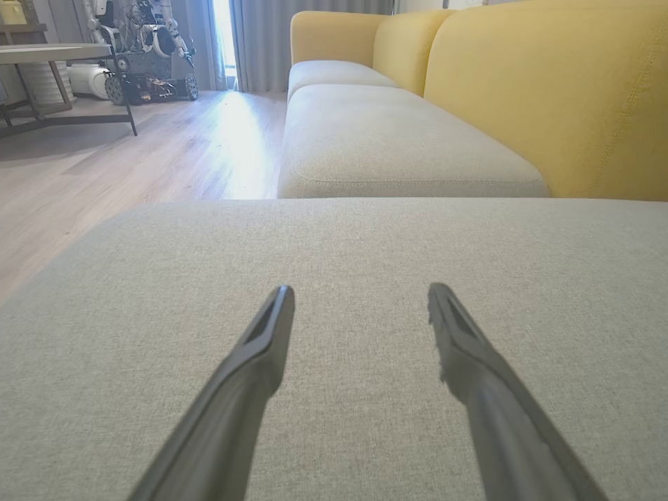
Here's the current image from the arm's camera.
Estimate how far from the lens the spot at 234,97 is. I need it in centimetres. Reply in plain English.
The spot at 234,97 is at a depth of 319 centimetres.
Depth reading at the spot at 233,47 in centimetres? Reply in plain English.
The camera's distance to the spot at 233,47 comes out to 334 centimetres.
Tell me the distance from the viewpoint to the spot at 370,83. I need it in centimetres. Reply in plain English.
From the viewpoint of this photo, the spot at 370,83 is 169 centimetres away.
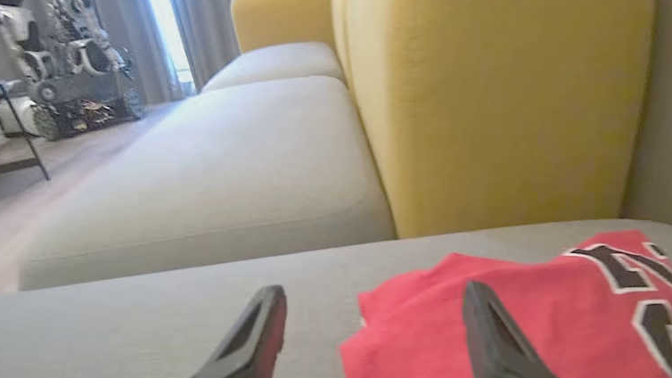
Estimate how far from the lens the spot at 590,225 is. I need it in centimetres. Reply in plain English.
The spot at 590,225 is at a depth of 45 centimetres.
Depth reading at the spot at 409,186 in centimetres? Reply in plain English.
The camera's distance to the spot at 409,186 comes out to 59 centimetres.
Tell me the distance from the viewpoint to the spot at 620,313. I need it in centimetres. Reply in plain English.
From the viewpoint of this photo, the spot at 620,313 is 19 centimetres away.
